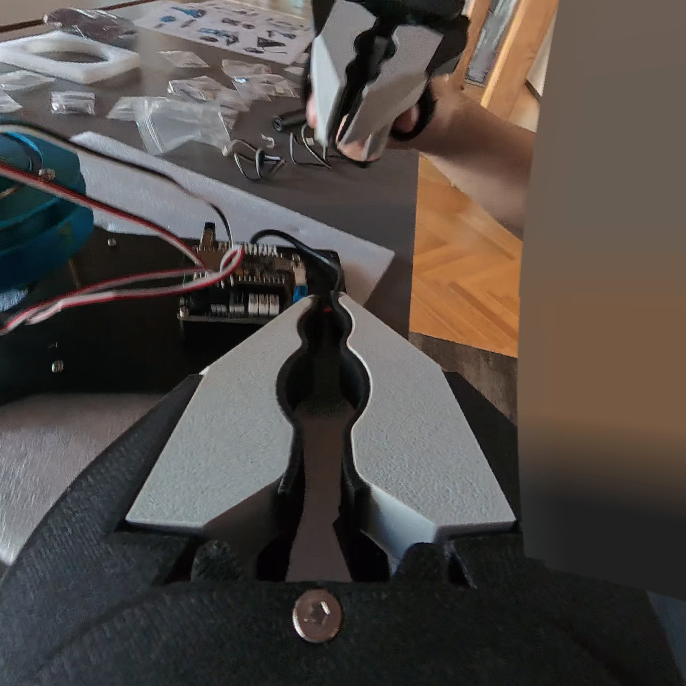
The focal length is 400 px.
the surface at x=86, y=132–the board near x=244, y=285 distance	306 millimetres
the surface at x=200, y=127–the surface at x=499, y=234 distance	2593 millimetres
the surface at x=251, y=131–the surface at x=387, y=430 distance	465 millimetres
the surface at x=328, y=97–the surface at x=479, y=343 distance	1808 millimetres
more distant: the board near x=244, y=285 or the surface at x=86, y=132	the surface at x=86, y=132
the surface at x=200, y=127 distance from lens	398 millimetres
